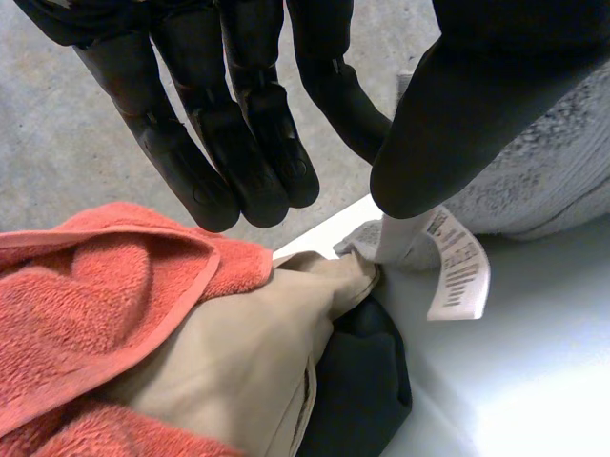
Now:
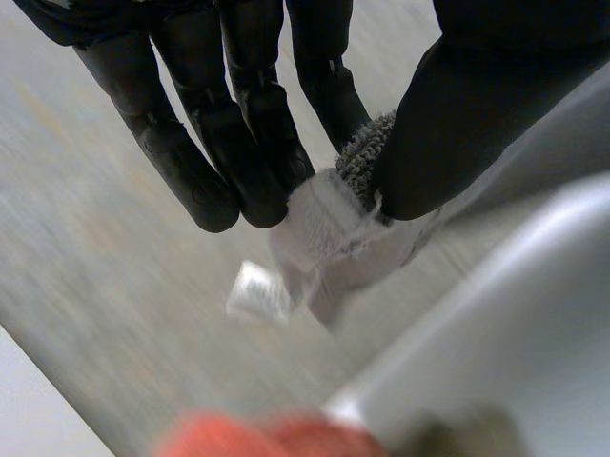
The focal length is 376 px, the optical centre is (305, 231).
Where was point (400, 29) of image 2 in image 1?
out of view
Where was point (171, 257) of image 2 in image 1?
[96, 94]
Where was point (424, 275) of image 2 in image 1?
[340, 160]
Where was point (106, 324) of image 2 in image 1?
[18, 150]
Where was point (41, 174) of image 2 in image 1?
out of view
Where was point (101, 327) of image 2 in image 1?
[13, 152]
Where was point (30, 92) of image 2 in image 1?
out of view
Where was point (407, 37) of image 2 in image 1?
out of view
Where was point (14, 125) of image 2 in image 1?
out of view
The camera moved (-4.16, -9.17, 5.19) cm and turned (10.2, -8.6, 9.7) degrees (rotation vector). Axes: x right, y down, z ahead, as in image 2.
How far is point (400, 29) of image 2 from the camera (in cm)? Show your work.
Match in image 1: out of view, so can't triangulate
Depth ≈ 56.9 cm
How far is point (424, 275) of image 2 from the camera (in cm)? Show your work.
Match in image 1: (340, 160)
Lens distortion: small
Without the rotation = (340, 160) rotated by (-10.2, 8.6, -9.7) degrees = (390, 217)
Parallax in y = 217 - 275 = -58 px
Pixels from centre = 217 - 231 = -14 px
Depth = (focal length · move down - pixels from centre · move ahead) / parallax = (376 · (-9.17) - (-14) · 5.19) / (-58) = (-3447.92 - (-72.66)) / (-58) = -3375.26 / (-58) = 58.2 cm
